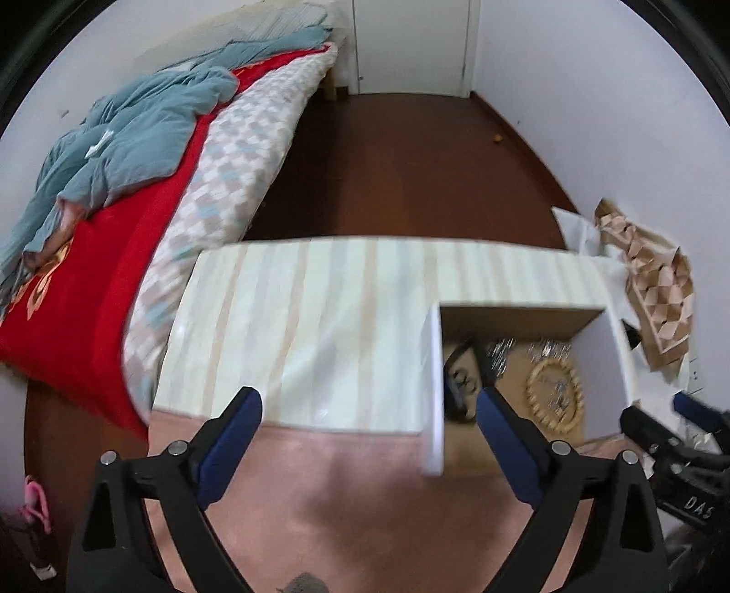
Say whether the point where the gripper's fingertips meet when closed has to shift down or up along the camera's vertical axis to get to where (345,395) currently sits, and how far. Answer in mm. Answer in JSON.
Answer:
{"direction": "down", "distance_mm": 41}

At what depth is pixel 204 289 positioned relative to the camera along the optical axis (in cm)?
29.9

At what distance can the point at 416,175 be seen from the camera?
1.087 m

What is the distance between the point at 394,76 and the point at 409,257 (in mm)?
2080

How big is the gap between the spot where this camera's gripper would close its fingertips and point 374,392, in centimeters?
11.7

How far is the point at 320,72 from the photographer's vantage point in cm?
86.8

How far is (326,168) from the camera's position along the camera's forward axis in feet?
3.708

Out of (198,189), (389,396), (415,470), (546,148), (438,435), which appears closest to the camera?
(438,435)

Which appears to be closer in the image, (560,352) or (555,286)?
(560,352)

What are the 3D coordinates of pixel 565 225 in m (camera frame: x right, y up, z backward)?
(0.635, 0.272, -0.701)

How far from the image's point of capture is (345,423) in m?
0.228

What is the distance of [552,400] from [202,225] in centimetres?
48.5

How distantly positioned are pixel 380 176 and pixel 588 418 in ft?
3.697

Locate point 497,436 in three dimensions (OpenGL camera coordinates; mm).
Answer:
(49, -47, -89)

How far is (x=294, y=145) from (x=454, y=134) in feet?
2.900

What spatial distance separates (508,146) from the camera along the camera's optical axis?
1253 mm

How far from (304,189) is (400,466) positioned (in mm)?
1096

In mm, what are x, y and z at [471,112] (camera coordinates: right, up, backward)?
(717, 1359, -1480)

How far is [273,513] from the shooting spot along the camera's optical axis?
18.7 cm

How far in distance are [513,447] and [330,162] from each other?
1320mm

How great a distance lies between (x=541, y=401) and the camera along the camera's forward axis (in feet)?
0.736

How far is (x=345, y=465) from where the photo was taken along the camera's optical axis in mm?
211

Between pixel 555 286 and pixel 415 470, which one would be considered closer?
pixel 415 470

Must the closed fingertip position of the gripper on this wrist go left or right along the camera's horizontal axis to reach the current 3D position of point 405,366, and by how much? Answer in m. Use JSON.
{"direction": "right", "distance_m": 0.036}

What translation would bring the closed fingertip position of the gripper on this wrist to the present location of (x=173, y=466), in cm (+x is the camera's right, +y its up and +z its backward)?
(-5.5, -1.0, 7.4)

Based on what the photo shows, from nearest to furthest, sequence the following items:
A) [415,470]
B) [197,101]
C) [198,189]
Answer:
[415,470]
[198,189]
[197,101]

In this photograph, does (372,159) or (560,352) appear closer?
(560,352)
